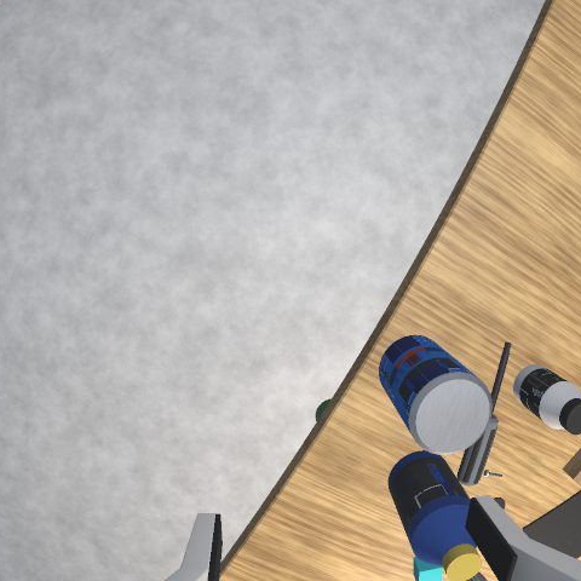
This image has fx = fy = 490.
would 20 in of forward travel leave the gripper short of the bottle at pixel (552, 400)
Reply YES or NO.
NO

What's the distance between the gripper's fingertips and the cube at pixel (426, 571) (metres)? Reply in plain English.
The straight-line distance between the gripper tips and the cube at pixel (426, 571) is 0.415 m.

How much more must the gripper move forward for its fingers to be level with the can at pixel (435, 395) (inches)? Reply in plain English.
For the fingertips to be even with the can at pixel (435, 395), the arm must advance 7.0 in.

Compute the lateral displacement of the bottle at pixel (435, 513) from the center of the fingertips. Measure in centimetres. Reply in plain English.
For the fingers to line up with the bottle at pixel (435, 513), the hand should shift 11.5 cm right.

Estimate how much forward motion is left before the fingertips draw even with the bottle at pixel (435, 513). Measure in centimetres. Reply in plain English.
The along-axis distance from the fingertips to the bottle at pixel (435, 513) works out to 19.3 cm.

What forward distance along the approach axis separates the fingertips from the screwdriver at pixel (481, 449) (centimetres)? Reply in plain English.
Moving straight along its axis, the tool tip reaches the level of the screwdriver at pixel (481, 449) after 27.2 cm.

